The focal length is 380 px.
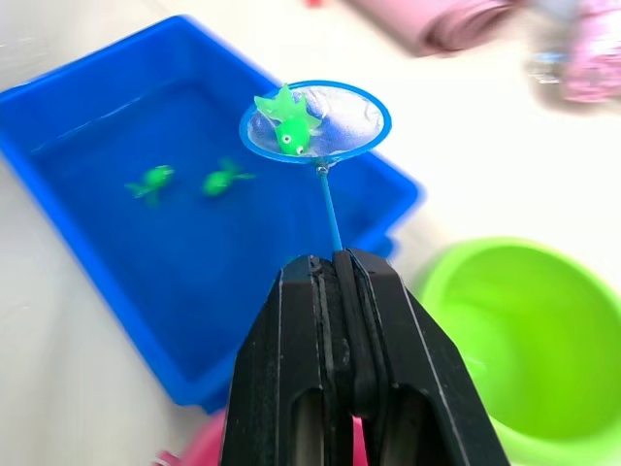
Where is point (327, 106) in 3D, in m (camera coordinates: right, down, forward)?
(0.010, -0.065, 0.202)

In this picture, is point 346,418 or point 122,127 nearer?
point 346,418

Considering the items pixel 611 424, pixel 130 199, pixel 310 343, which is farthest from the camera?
pixel 130 199

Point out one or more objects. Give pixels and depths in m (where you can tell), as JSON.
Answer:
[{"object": "green fish", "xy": [287, 125], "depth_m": 0.193}, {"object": "net", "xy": [316, 123]}]

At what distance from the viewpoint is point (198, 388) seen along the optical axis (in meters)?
0.184

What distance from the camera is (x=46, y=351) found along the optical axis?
0.252m

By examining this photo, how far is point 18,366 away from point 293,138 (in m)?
0.235

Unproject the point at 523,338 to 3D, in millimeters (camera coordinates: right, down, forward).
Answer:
(135, 69, 237)

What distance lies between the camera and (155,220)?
29.7 cm

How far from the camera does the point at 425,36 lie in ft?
1.360

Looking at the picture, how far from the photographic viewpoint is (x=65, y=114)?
1.063 feet

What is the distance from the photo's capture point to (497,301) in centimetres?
23.8

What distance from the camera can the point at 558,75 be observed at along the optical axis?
1.286 ft

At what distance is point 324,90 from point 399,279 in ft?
0.522

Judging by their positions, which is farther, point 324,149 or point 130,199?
point 130,199

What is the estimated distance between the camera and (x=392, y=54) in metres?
0.430

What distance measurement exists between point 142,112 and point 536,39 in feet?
1.438

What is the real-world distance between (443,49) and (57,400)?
18.89 inches
